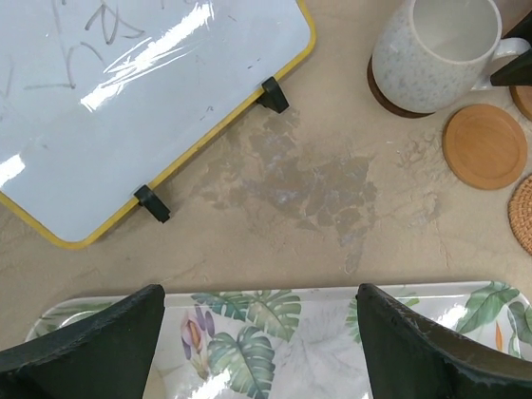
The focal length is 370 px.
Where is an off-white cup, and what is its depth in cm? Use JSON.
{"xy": [451, 32], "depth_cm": 33.4}
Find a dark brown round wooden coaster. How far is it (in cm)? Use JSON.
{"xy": [377, 94], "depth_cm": 36.9}
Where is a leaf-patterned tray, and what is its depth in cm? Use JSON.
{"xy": [255, 365], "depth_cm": 31.9}
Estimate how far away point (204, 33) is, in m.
0.303
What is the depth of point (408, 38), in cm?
29.0
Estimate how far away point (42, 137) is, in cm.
26.8
